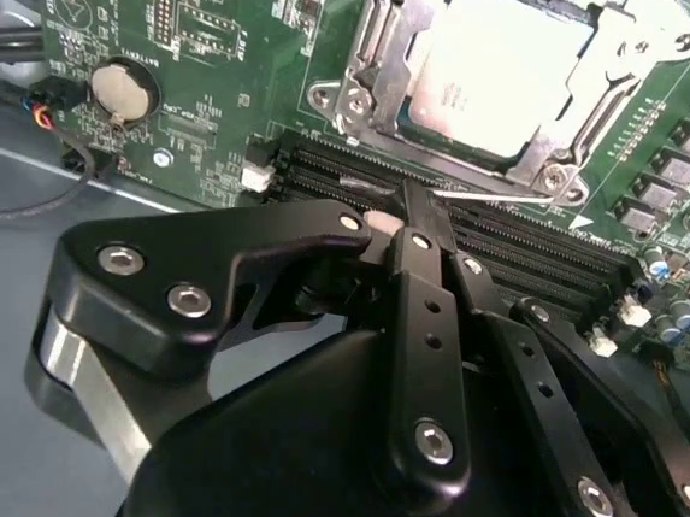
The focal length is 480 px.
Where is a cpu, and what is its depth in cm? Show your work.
Pixel: (501, 66)
Opposite edges: (469, 144), (520, 2)
Size in the image = √((520 - 469)² + (144 - 2)²) = 151 px
True size ≈ 4.4 cm
Distance from the camera = focal length × true size / size in the image = 480 × 4.4 / 151 = 14.0 cm
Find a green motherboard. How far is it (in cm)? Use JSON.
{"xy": [230, 81], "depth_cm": 16.3}
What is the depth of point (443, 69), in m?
0.143
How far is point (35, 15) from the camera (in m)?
0.172
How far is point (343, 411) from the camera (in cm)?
7.0
